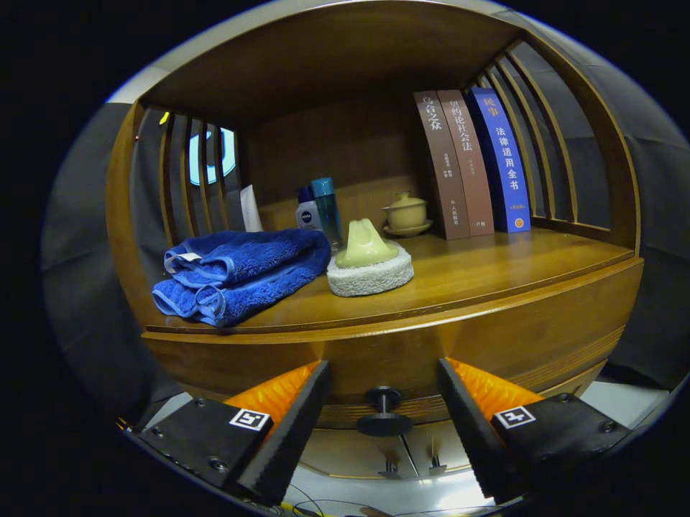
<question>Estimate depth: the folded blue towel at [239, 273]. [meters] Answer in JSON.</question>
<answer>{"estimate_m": 0.191}</answer>
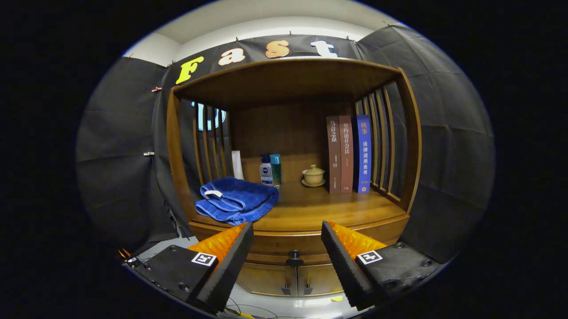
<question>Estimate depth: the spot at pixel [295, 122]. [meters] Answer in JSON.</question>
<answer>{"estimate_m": 0.559}</answer>
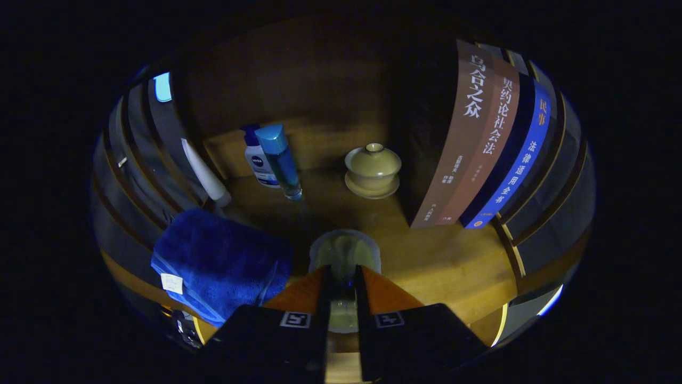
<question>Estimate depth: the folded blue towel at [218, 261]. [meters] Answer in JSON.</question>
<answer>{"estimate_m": 0.141}</answer>
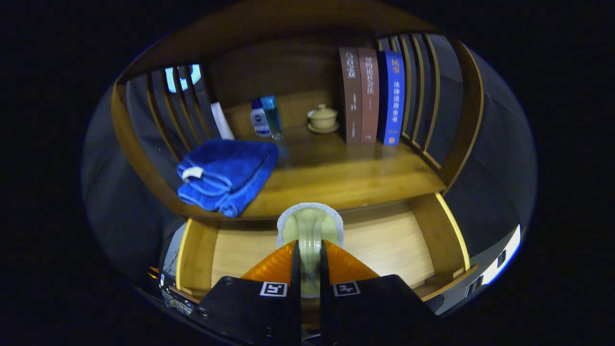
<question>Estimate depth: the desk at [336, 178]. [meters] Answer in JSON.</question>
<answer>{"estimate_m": 0.277}</answer>
